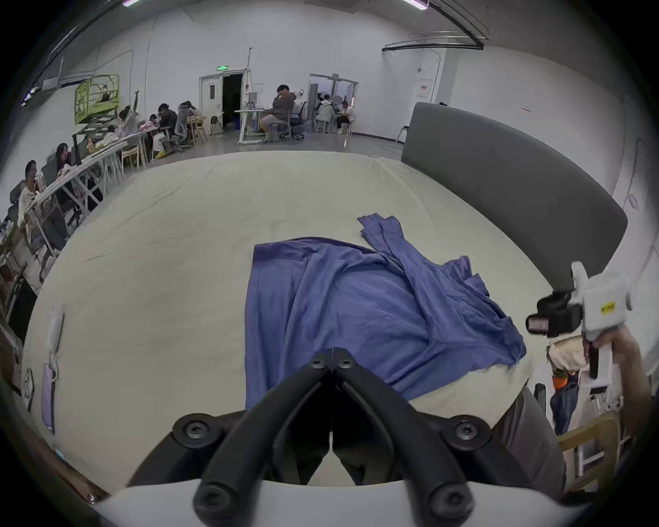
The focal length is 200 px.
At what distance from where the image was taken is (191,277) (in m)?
0.315

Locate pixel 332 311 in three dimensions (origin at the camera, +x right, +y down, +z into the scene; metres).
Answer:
(0.004, 0.076, 0.311)

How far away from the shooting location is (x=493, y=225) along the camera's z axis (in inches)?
28.70

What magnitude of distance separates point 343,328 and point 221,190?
0.602 m

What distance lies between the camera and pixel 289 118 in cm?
331.2

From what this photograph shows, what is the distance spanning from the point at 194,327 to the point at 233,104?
7156 mm

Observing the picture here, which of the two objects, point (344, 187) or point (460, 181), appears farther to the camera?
point (460, 181)

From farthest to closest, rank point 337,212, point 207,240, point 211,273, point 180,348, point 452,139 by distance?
point 452,139 > point 337,212 > point 207,240 > point 211,273 > point 180,348

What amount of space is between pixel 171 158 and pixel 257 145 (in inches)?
72.30

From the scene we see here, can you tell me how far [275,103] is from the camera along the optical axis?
2881 millimetres

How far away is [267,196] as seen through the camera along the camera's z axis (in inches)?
22.63

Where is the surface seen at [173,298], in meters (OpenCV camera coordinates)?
(-0.281, 0.062, 0.274)

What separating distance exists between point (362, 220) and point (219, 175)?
2.062 ft

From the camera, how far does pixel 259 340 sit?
0.256 m

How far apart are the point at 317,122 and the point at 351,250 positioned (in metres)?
6.702

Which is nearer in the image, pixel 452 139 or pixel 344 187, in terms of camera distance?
pixel 344 187

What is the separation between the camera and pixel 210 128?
4.335m

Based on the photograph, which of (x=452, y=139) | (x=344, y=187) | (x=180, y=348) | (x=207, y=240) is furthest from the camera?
(x=452, y=139)

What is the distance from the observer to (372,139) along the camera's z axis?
6144mm

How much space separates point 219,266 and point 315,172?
0.632m

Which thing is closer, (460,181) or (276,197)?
(276,197)

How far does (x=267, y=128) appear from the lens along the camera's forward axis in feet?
10.659

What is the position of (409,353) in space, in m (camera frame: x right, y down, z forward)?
(0.123, 0.138, 0.266)
